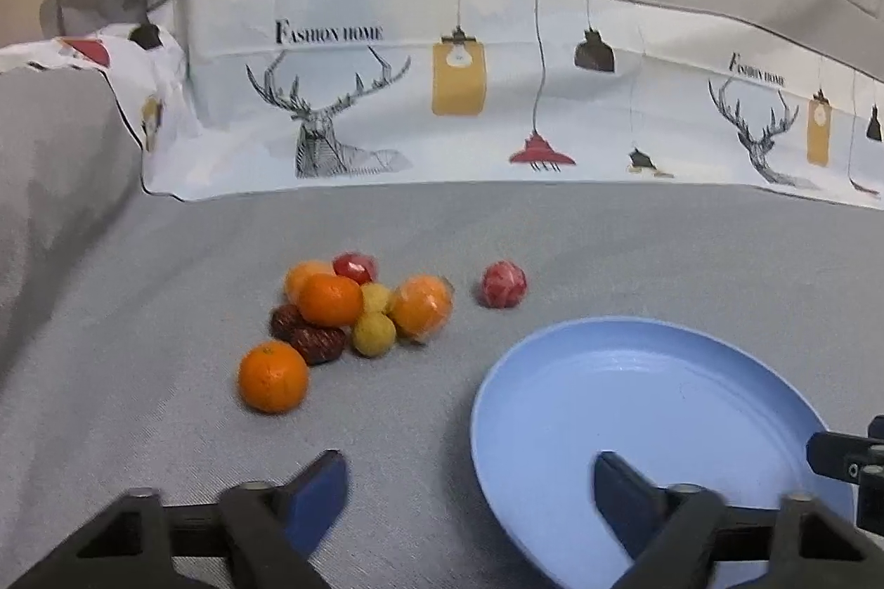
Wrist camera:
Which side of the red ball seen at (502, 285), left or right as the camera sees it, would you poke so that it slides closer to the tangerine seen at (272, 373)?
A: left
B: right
B

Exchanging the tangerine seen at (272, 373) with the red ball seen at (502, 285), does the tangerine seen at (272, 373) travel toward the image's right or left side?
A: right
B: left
A

